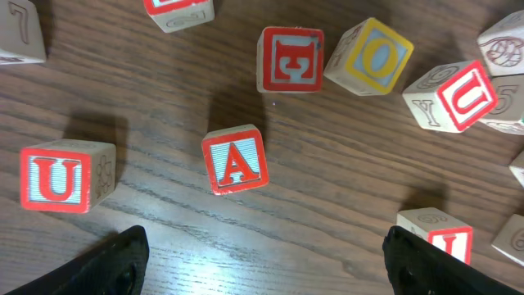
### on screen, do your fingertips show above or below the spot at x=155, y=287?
Above

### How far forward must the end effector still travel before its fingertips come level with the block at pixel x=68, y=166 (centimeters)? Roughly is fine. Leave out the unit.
4

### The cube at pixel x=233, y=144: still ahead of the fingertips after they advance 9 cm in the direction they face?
No

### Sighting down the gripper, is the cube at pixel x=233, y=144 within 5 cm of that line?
Yes

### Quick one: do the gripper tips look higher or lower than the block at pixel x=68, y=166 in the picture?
Lower

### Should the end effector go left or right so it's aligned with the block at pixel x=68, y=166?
left

